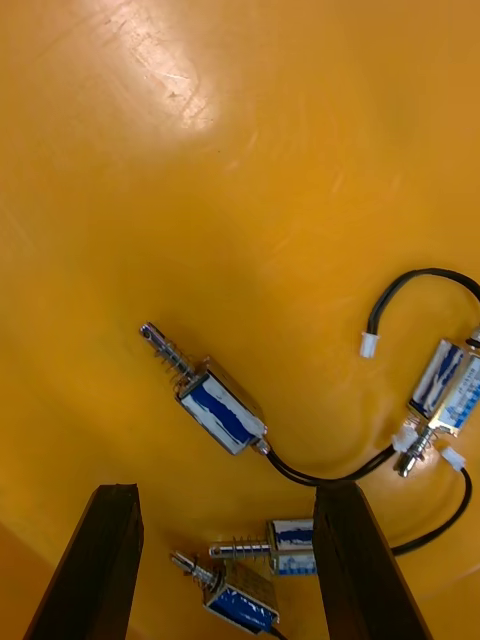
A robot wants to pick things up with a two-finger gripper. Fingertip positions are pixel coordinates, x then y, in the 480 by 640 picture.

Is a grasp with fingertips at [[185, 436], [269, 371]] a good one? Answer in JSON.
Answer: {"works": true}

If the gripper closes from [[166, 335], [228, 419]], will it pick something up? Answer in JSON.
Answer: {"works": false, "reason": "too_narrow"}

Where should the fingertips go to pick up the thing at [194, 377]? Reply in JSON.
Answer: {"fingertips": [[159, 414], [239, 342]]}

